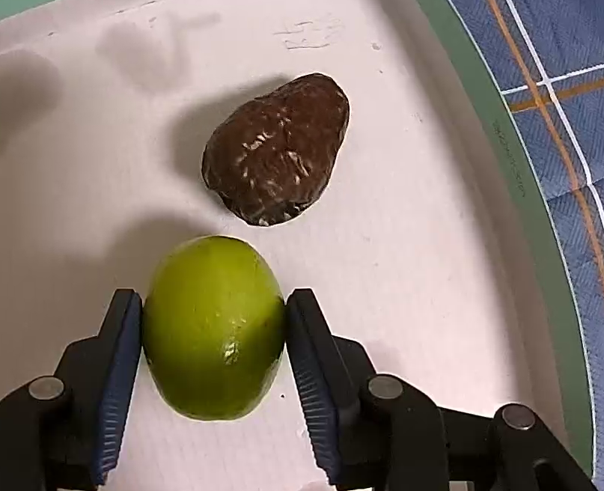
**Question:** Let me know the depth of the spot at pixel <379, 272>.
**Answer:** 0.152 m.

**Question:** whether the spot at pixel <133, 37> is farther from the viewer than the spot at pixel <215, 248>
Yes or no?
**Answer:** Yes.

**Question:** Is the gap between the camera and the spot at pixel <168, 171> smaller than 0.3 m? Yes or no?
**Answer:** Yes.

